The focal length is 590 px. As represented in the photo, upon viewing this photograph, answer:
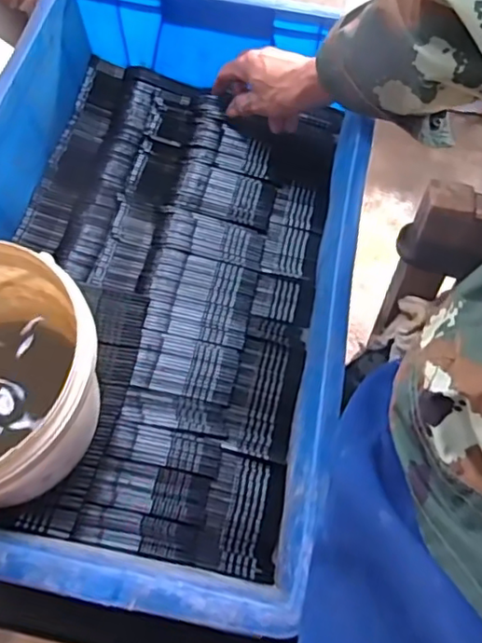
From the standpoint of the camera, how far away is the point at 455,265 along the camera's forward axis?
0.411 m

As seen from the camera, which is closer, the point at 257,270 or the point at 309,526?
the point at 309,526

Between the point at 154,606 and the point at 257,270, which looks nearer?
the point at 154,606

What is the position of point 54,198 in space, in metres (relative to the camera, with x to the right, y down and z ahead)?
(-0.198, -0.136, 0.616)

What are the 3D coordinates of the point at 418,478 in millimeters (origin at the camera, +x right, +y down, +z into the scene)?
(90, 73, 319)

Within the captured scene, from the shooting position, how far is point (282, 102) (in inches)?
20.54

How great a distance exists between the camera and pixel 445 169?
1.472m

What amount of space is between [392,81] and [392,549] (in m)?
0.328

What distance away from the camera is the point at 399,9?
1.262 ft

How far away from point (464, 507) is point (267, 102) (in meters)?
0.390

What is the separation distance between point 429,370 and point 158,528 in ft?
0.934

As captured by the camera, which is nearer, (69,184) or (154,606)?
(154,606)

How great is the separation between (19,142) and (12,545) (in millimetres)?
345

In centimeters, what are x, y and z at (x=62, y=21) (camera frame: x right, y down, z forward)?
(-18.9, -31.7, 56.8)

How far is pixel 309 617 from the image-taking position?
1.092 ft

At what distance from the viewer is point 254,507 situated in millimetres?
534

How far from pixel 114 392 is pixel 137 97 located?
1.105 ft

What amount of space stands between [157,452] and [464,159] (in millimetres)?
1251

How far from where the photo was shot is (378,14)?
0.396m

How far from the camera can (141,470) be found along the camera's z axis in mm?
521

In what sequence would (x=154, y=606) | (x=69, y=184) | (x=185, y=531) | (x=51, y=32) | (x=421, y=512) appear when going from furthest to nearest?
(x=69, y=184) → (x=51, y=32) → (x=185, y=531) → (x=154, y=606) → (x=421, y=512)

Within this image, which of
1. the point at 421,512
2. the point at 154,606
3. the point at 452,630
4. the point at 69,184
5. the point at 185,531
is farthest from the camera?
the point at 69,184

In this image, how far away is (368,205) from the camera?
1427mm
